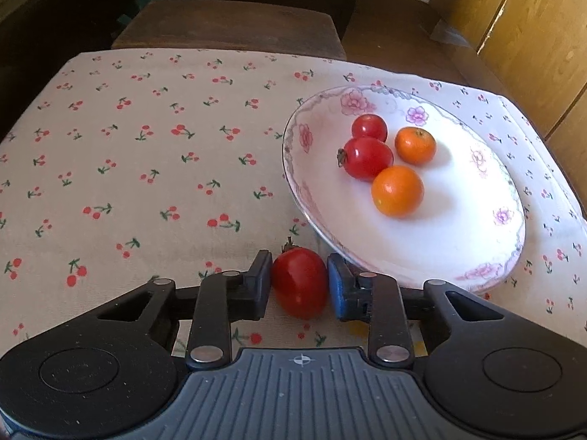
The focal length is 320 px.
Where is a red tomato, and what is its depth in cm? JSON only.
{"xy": [364, 156], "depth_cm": 20.3}
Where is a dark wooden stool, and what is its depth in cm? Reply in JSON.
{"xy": [167, 23], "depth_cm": 33.0}
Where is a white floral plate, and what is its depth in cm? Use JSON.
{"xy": [465, 236], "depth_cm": 20.5}
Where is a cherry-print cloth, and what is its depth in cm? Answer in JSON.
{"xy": [142, 166], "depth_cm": 19.5}
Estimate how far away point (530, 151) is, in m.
0.31
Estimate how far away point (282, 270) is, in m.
0.14
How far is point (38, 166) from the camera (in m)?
0.17
